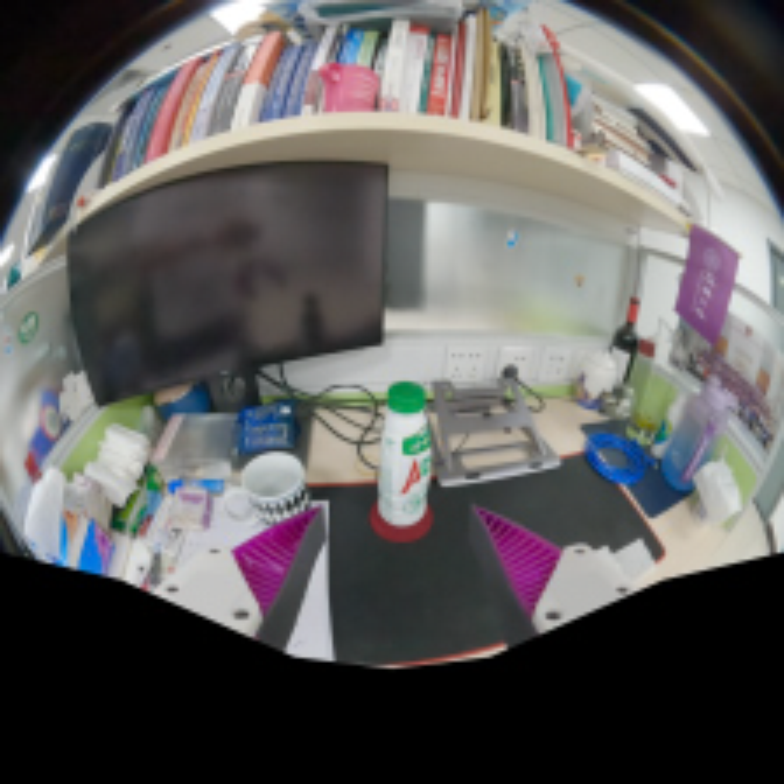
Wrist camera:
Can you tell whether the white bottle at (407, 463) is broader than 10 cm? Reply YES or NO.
NO

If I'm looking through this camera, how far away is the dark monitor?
It's roughly 37.9 cm from the lens.

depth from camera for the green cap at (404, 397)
Its depth is about 31.4 cm.

